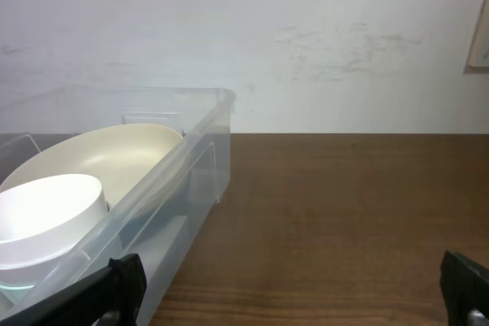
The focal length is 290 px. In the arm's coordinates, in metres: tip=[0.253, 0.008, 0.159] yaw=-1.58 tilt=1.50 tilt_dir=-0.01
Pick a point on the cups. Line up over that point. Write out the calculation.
Cups: pixel (48, 213)
Going straight down, the gripper lands: below the picture
Offset right in the picture ≈ -0.196 m
Offset up in the picture ≈ 0.122 m
Picture right, in the arm's axes = (cos(yaw), sin(yaw)) = (cos(-1.58), sin(-1.58)) = (-0.009, -1.000)
Picture up, in the arm's axes = (-sin(yaw), cos(yaw)) = (1.000, -0.009)
Move = offset right × picture right + offset up × picture up = -0.196 × (-0.009, -1.000) + 0.122 × (1.000, -0.009) = (0.124, 0.195) m
New position = tip + move = (0.253, 0.008) + (0.124, 0.195) = (0.377, 0.203) m
Distance to move = √(0.124² + 0.195²) = 0.231 m
Lined up before the move (within 0.02 m)? 0.231 ≥ 0.02, so no
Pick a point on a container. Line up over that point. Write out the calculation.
Container: pixel (193, 154)
Going straight down, the gripper lands: below the picture
Offset right in the picture ≈ -0.090 m
Offset up in the picture ≈ 0.185 m
Picture right, in the arm's axes = (cos(yaw), sin(yaw)) = (cos(-1.58), sin(-1.58)) = (-0.009, -1.000)
Picture up, in the arm's axes = (-sin(yaw), cos(yaw)) = (1.000, -0.009)
Move = offset right × picture right + offset up × picture up = -0.090 × (-0.009, -1.000) + 0.185 × (1.000, -0.009) = (0.186, 0.088) m
New position = tip + move = (0.253, 0.008) + (0.186, 0.088) = (0.439, 0.096) m
Distance to move = √(0.186² + 0.088²) = 0.206 m
Lined up before the move (within 0.02 m)? 0.206 ≥ 0.02, so no
